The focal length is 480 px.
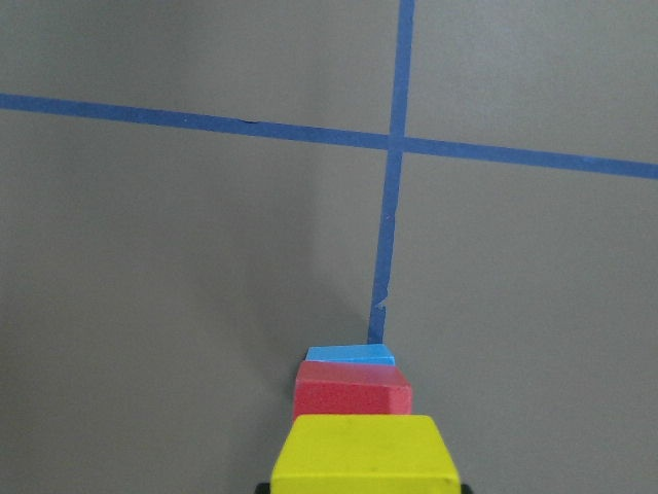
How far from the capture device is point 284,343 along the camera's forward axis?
306mm

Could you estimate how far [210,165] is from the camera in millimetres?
310

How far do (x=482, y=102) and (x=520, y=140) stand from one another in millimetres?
35

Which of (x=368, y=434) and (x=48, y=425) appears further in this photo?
(x=48, y=425)

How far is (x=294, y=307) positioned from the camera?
307mm

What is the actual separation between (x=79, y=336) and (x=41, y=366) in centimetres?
3.1

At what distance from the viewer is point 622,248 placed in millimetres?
310

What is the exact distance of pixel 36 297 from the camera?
1.003ft

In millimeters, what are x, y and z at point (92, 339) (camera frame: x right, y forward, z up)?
(-152, 305, -58)

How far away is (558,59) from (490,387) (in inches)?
8.65

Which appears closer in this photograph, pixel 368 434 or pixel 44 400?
pixel 368 434

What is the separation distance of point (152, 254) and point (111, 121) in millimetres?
91

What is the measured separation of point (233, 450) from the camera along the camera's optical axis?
0.303 m

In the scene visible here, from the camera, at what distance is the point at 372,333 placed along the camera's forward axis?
30.7cm

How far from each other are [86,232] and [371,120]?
19.8 centimetres

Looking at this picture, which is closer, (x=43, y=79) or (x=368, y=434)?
(x=368, y=434)

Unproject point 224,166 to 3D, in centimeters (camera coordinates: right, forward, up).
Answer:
(-6.8, 31.0, 5.4)

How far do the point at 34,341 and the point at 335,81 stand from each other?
0.841 ft

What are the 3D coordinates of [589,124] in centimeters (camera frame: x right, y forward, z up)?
(17.1, 31.3, 8.2)

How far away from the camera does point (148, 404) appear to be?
30.3 centimetres

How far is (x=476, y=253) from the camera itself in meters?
0.309
